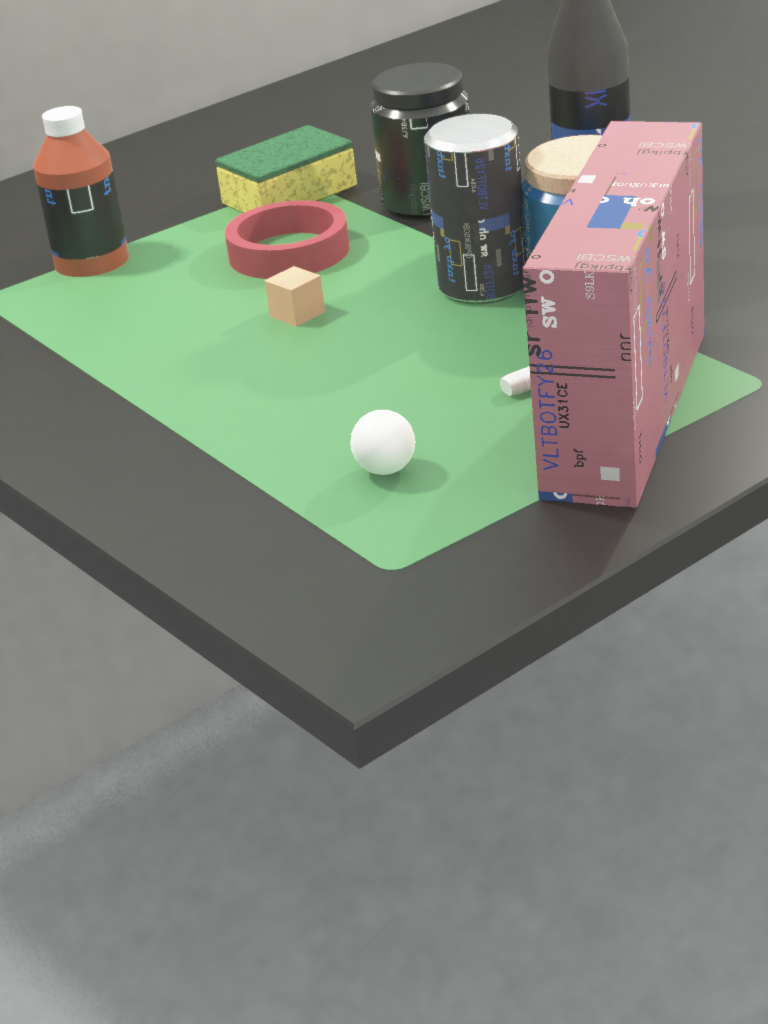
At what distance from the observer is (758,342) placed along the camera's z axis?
4.038ft

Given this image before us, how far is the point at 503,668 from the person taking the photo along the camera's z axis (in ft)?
3.237

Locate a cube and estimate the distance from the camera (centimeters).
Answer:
(295, 296), 131.4 centimeters

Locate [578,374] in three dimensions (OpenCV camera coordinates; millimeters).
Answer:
(110, -78, 1034)

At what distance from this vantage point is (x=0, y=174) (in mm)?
1676

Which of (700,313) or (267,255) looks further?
(267,255)

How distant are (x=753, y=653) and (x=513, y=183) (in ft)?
3.017

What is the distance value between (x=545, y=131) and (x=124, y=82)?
410mm

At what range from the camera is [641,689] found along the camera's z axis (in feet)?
6.623

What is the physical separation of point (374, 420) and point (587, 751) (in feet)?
2.983

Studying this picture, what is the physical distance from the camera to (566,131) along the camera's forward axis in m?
1.369

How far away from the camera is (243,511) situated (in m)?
1.115

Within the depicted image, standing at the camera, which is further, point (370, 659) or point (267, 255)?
point (267, 255)

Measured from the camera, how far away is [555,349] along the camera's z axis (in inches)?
40.57

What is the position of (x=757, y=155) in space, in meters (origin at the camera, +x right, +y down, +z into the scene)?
(0.307, -0.293, 1.509)

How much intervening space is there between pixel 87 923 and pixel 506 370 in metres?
0.840

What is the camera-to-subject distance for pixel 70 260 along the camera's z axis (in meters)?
1.434

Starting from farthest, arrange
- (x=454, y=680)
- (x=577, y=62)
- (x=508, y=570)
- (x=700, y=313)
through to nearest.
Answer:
(x=577, y=62) > (x=700, y=313) > (x=508, y=570) > (x=454, y=680)

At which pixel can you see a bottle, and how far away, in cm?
(78, 198), 140.5 cm
